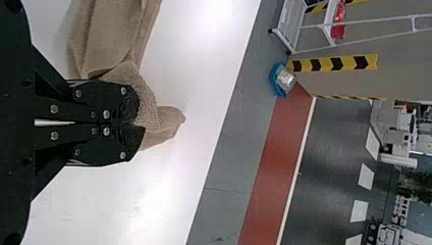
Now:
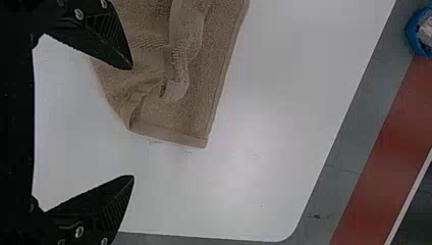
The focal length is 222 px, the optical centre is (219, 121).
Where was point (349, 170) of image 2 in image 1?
[242, 191]
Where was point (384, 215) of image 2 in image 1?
[272, 224]
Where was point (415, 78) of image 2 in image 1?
[280, 112]
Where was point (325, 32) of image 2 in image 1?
[188, 105]
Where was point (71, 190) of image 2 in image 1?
out of view
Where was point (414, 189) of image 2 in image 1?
[289, 197]
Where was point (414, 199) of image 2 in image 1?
[290, 206]
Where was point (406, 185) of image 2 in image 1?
[284, 195]
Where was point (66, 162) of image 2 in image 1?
out of view
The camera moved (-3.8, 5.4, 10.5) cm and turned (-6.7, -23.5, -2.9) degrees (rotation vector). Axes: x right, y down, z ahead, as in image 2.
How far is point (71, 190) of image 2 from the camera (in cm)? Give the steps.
Same point in image 1: out of view, so can't triangulate
Estimated depth ≈ 26.8 cm
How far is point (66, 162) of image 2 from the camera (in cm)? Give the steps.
Same point in image 1: out of view, so can't triangulate
Estimated depth ≈ 25.9 cm
